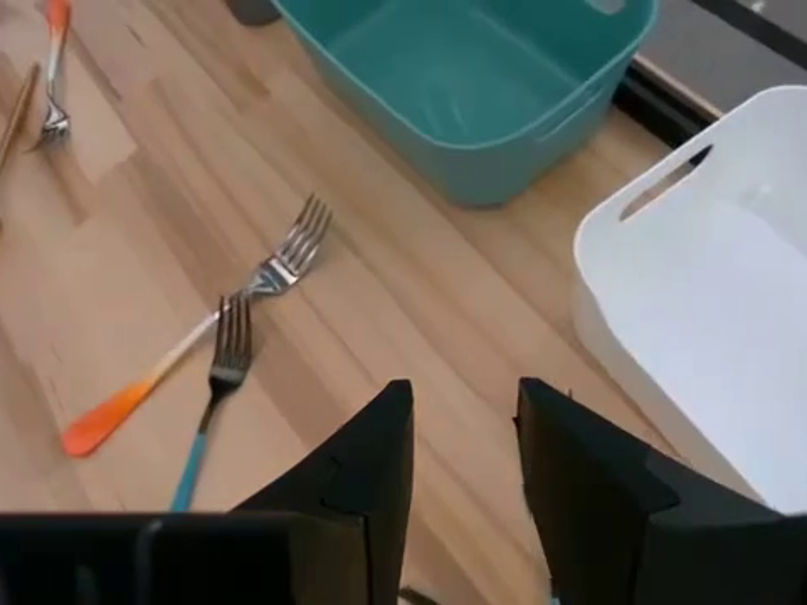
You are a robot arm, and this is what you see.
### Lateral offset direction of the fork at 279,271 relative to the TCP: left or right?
Left.

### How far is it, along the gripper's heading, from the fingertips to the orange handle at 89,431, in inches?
6.6in.

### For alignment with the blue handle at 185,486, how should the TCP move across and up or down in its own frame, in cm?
13.6cm left, then 13.7cm down.

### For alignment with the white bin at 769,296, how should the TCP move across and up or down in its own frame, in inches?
6.7in right, then 1.5in down.

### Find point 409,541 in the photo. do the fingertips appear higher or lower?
Higher.

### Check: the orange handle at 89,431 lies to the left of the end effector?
Yes.

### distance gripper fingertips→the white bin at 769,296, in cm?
24.2cm.

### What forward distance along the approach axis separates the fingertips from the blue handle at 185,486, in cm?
14.1cm.

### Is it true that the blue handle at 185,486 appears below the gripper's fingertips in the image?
Yes.

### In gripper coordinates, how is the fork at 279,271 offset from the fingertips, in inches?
3.8in left, then 1.6in down, then 8.6in forward.

